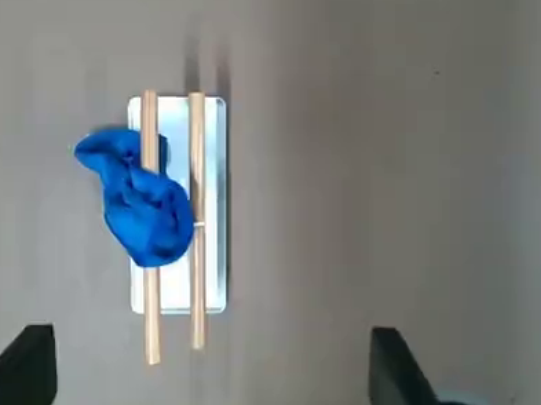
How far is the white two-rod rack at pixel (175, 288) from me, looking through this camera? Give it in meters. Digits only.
0.599

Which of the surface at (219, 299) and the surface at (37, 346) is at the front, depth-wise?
surface at (37, 346)

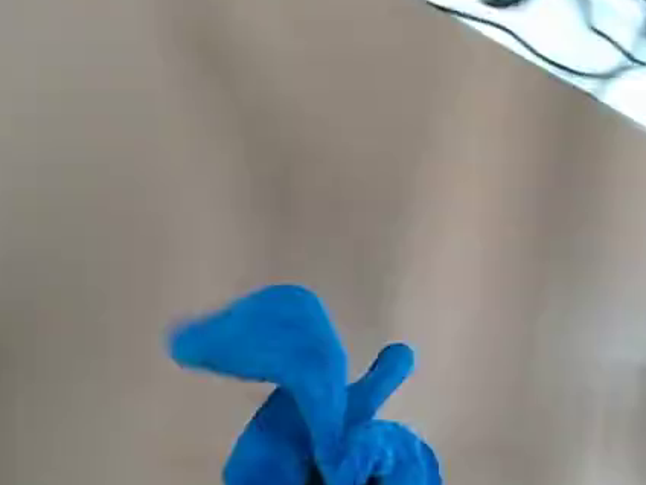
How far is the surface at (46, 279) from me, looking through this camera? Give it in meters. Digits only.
0.380

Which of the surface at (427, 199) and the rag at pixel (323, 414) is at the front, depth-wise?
rag at pixel (323, 414)

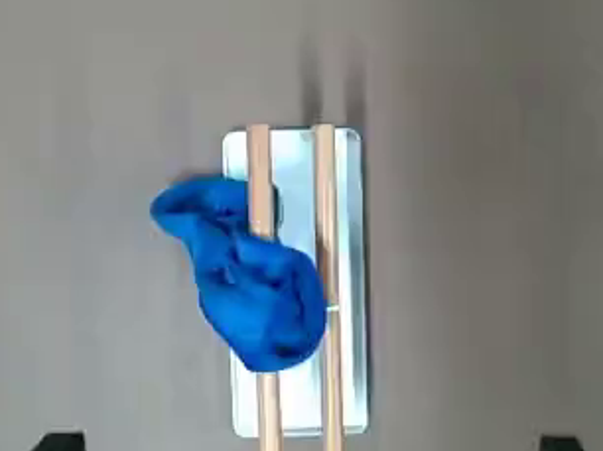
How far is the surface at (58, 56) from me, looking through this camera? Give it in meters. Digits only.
0.597

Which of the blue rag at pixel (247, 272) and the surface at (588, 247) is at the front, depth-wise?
blue rag at pixel (247, 272)

